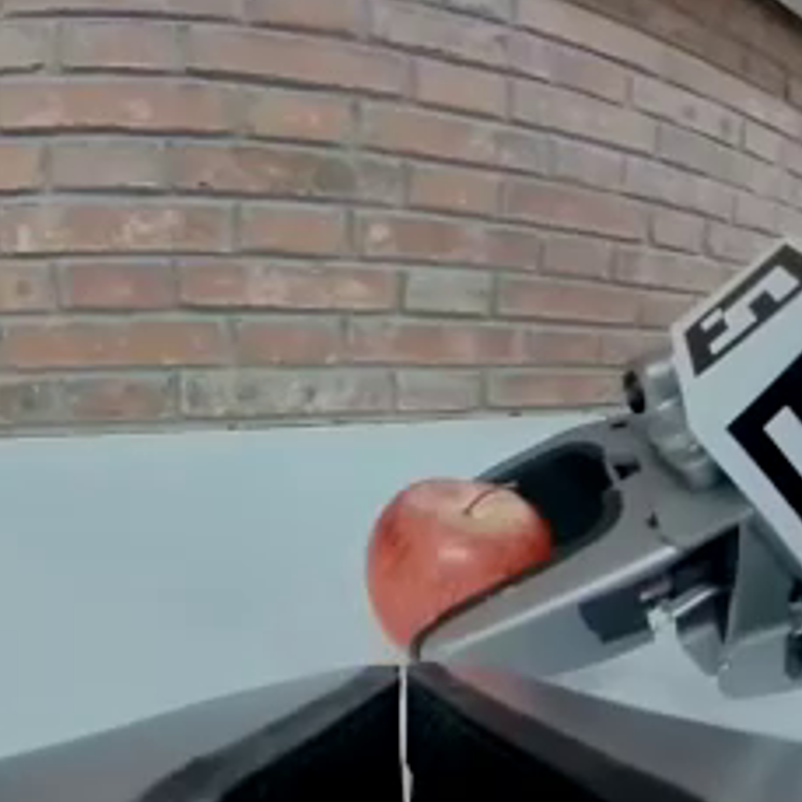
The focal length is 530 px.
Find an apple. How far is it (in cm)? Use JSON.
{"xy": [446, 558], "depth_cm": 18.5}
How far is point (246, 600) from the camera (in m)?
0.308
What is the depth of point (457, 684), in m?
0.095
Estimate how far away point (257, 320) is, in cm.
54.8
